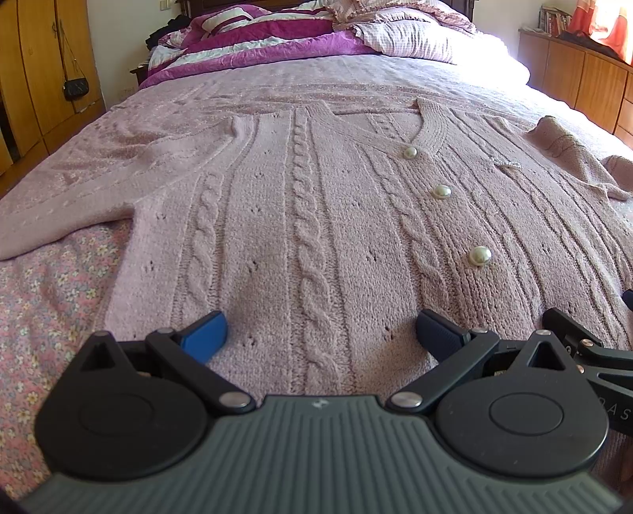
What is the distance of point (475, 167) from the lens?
0.25 meters

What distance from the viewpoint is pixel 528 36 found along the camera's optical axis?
4.900 feet

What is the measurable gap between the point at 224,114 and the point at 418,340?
0.45m

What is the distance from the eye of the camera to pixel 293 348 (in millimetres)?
130

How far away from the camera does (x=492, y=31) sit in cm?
163.0

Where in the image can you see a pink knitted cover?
[277,75]

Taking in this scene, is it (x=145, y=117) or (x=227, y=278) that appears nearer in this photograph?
(x=227, y=278)

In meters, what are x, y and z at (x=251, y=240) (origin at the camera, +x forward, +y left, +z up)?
(0.182, 0.044, 0.001)

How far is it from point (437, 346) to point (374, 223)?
100 millimetres

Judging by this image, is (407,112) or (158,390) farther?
(407,112)

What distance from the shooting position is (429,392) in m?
0.06

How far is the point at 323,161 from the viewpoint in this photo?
25.8 centimetres

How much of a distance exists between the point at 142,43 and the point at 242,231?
253.1 cm

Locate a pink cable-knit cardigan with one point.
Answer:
(316, 205)

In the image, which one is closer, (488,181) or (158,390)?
(158,390)

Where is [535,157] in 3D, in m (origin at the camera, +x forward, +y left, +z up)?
(0.280, -0.262, 0.104)

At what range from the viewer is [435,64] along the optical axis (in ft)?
3.20

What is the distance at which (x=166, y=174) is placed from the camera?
0.851 feet

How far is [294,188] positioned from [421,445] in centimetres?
20.1
